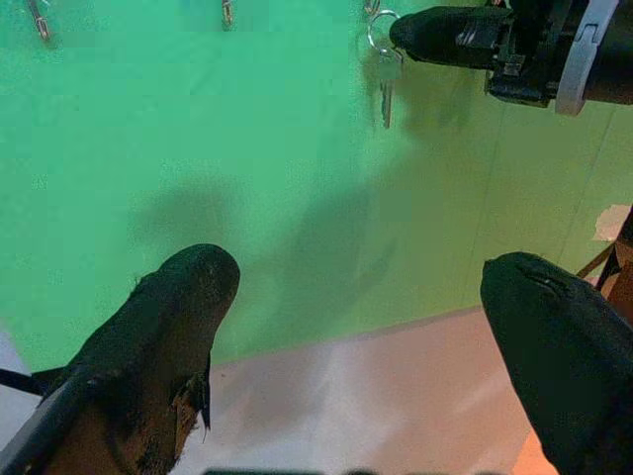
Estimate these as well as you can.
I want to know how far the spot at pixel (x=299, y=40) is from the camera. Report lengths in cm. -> Looks like 25.3 cm.
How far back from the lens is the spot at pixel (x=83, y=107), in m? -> 0.233 m.
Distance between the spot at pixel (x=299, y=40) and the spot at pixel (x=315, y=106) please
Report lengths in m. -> 0.043 m or so.
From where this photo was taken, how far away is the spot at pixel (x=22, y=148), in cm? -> Somewhere near 23.4 cm.
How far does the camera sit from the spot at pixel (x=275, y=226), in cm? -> 31.4 cm from the camera.
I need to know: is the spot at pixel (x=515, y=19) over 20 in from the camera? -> No
